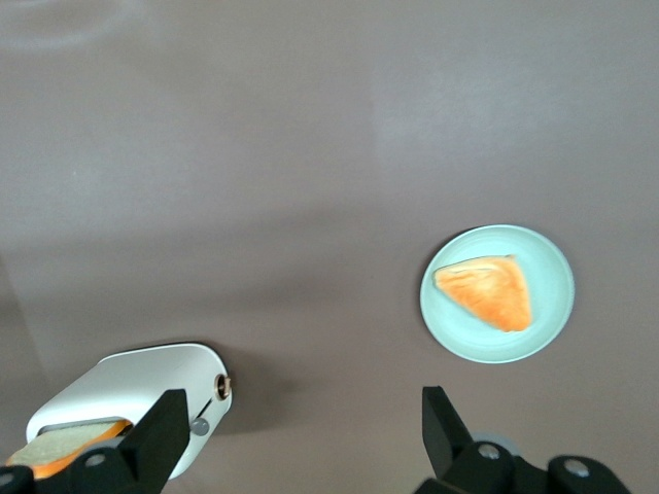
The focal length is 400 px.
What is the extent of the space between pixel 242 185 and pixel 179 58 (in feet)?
0.635

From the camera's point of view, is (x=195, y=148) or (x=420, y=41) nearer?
(x=420, y=41)

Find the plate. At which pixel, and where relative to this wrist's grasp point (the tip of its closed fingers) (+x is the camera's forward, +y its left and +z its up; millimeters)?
(550, 309), offset (389, -308, -31)

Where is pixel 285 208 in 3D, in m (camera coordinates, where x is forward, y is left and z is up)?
(0.572, 0.070, 0.057)

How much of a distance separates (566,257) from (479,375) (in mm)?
210

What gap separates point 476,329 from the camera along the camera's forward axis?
566 millimetres

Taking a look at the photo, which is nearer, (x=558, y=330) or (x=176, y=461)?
(x=176, y=461)

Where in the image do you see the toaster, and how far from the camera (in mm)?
(134, 385), 519 mm

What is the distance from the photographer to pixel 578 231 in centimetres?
52.9

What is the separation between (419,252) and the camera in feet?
1.842

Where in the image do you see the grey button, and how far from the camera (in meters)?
(200, 425), 0.496 meters

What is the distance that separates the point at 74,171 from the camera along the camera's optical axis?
1.969ft

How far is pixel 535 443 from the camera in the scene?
601 mm

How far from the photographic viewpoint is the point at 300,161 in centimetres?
55.5

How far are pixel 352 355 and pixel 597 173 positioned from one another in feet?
1.381

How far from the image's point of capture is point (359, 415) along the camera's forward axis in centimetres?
63.0

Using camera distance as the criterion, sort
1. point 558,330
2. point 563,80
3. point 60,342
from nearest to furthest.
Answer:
point 563,80
point 558,330
point 60,342

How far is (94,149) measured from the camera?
589 millimetres

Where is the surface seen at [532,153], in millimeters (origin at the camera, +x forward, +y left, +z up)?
(516, -260, 124)

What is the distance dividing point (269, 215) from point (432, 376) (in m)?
0.344
